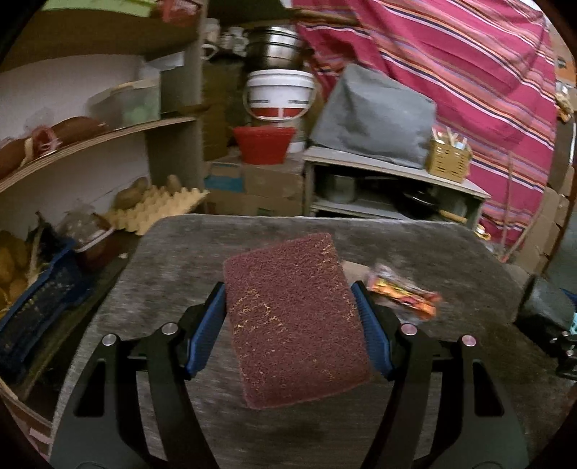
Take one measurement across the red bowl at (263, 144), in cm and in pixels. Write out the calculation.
True size ≈ 17.6 cm
Opposite edges: (237, 145), (289, 145)
Size in the image = 289 - 237 = 52 px
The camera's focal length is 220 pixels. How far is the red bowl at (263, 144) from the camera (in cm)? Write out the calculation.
Distance = focal length * true size / size in the image = 220 * 17.6 / 52 = 74.5 cm
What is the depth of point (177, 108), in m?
0.577
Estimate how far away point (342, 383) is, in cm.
7.4
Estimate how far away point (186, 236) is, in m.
0.355
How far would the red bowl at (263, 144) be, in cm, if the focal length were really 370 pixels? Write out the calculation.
Distance = focal length * true size / size in the image = 370 * 17.6 / 52 = 125.2 cm
